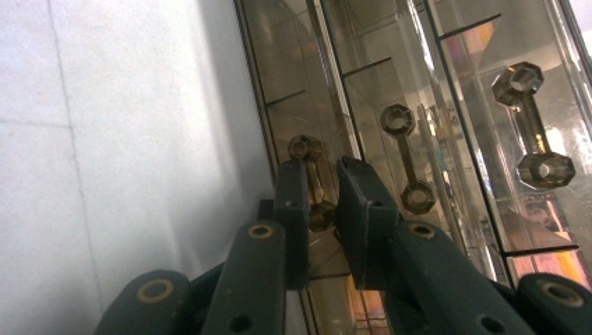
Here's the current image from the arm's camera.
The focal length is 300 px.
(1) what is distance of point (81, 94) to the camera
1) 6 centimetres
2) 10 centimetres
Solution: 1
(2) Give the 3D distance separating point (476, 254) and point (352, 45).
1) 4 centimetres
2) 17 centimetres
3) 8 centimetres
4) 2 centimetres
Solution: 3
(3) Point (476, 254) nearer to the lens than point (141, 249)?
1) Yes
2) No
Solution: 2
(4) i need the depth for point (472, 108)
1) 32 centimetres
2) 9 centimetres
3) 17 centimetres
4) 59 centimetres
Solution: 2
